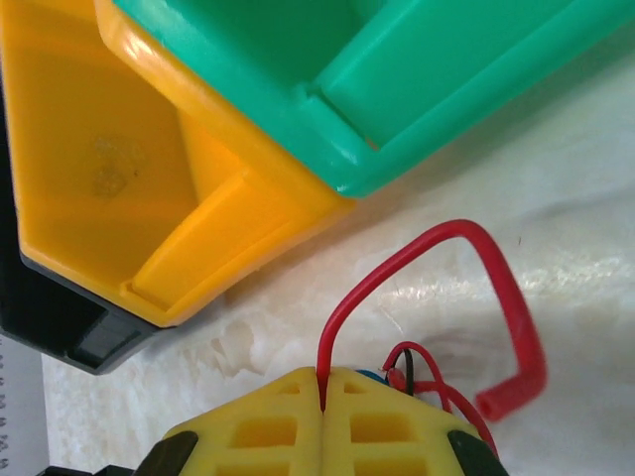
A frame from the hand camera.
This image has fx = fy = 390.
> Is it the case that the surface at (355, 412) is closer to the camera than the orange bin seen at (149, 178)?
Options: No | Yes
Yes
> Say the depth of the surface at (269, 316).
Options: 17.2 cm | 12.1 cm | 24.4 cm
17.2 cm
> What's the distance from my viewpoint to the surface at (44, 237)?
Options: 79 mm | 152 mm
152 mm
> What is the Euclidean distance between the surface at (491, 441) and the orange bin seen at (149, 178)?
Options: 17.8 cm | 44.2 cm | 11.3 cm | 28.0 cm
17.8 cm
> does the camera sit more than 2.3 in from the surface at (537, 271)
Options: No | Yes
Yes
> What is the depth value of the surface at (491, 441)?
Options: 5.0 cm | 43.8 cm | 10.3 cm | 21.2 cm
10.3 cm
